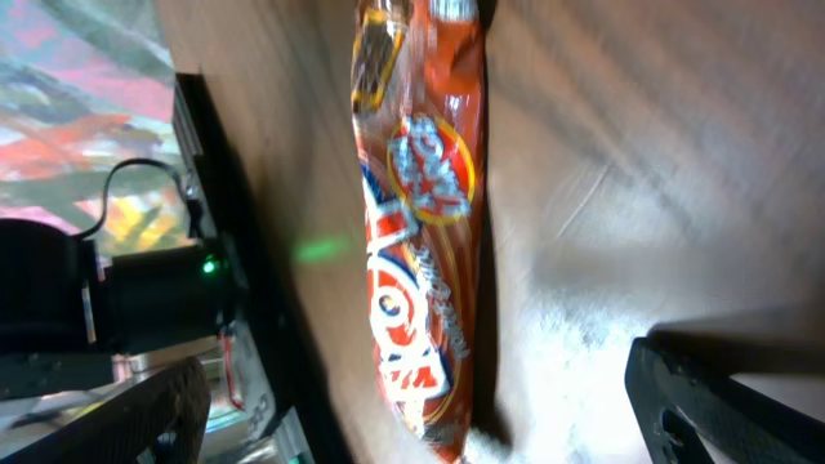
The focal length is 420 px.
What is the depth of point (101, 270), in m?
0.250
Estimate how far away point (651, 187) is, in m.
0.090
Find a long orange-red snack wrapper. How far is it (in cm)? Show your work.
Position in the image: (419, 39)
Endpoints: (366, 231), (480, 231)
Span in the image = 480 - 366 = 114 px
True span ≈ 3.4 cm
Depth = focal length · true span / span in the image = 420 · 3.4 / 114 = 12.5 cm
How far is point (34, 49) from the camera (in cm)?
64.2
